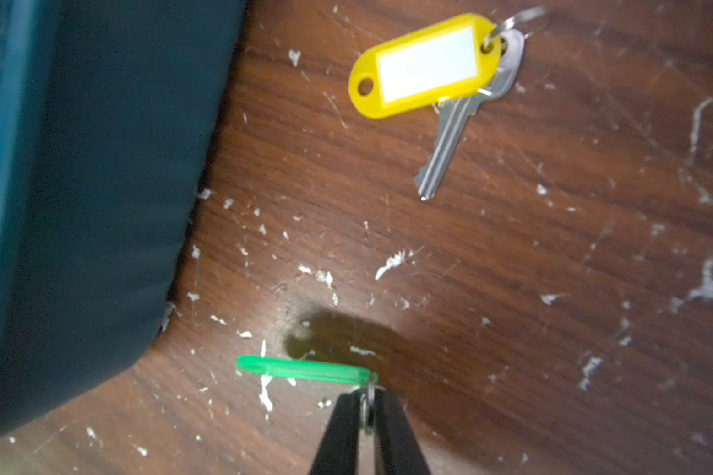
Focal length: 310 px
For my lab report, what is the width of the yellow tag at [432, 66]? -> 22 millimetres.
How far back from the lens is the yellow tag at [432, 66]? -> 97 millimetres.
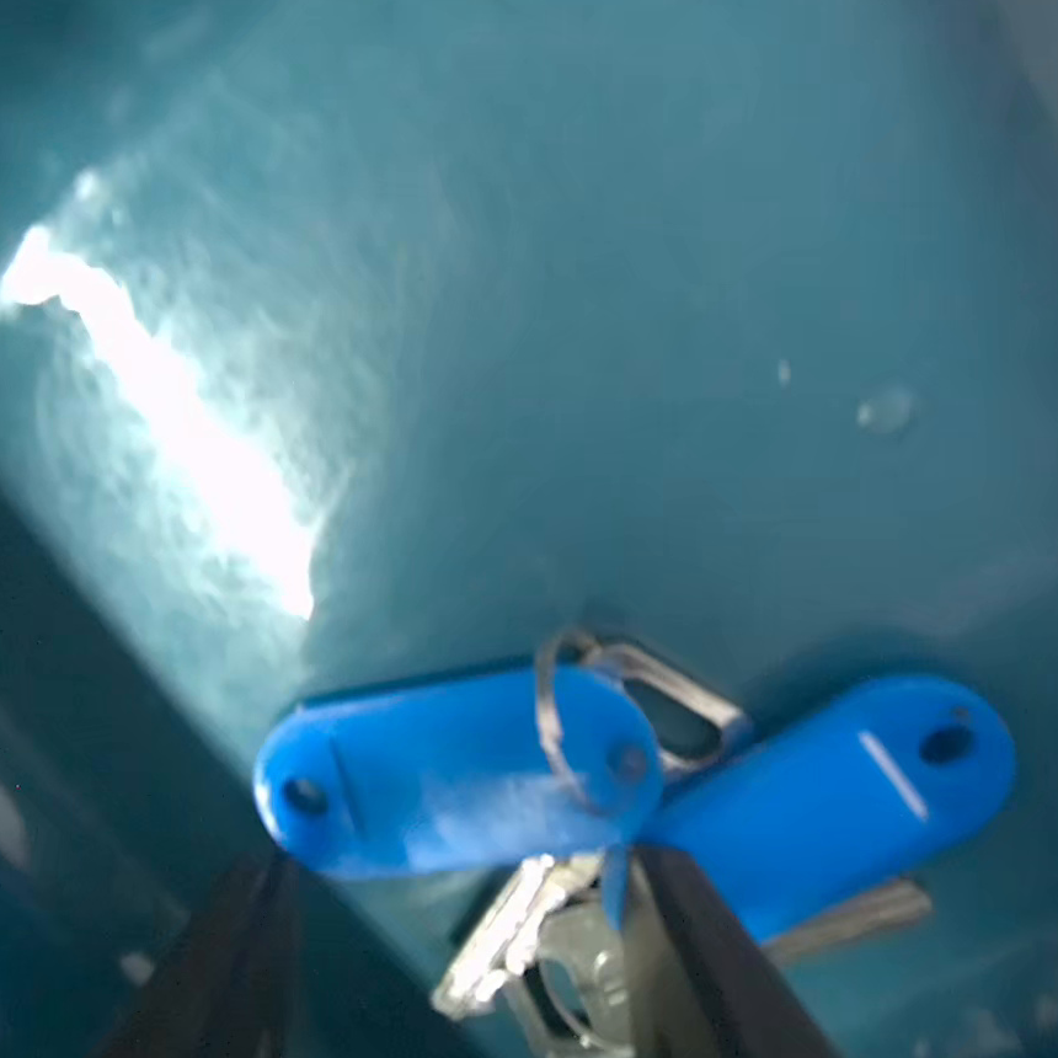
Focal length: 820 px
For my lab report, what is the width of the blue-tagged key at [407, 779]? -> 21 millimetres.
How far back from the lens is the blue-tagged key at [407, 779]? -> 95 millimetres.
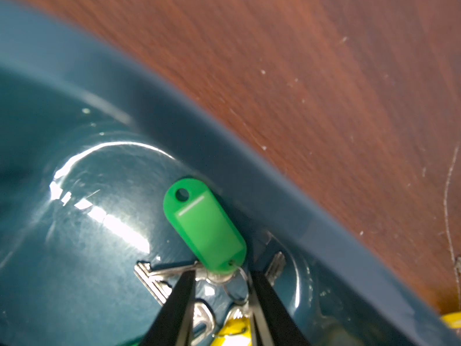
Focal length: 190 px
For my lab report, what is the width of the green-tagged key at [194, 211]? -> 23 millimetres.
How far back from the lens is the green-tagged key at [194, 211]? -> 91 millimetres.
